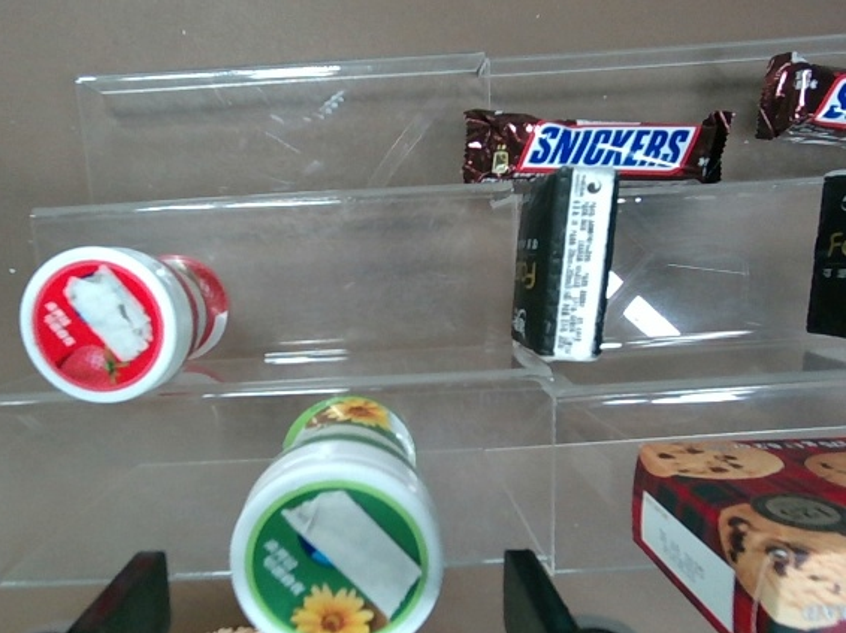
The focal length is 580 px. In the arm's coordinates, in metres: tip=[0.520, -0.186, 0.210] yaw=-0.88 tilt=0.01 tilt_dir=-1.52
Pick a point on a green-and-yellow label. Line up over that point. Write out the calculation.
Green-and-yellow label: at (337, 556)
Where the gripper would land: (338, 556)
Offset right in the picture: about 0.000 m
Offset up in the picture: about 0.006 m
Picture right, in the arm's axes = (cos(yaw), sin(yaw)) = (cos(-0.88), sin(-0.88)) = (0.637, -0.771)
Picture up, in the arm's axes = (-sin(yaw), cos(yaw)) = (0.771, 0.637)
Move = offset right * picture right + offset up * picture up = 0.000 * (0.637, -0.771) + 0.006 * (0.771, 0.637) = (0.005, 0.004) m
New position = tip + move = (0.520, -0.186) + (0.005, 0.004) = (0.525, -0.182) m
Length of the move = sqrt(0.005^2 + 0.004^2) = 0.006 m
Lined up already (within 0.02 m)? 0.006 < 0.02, so yes
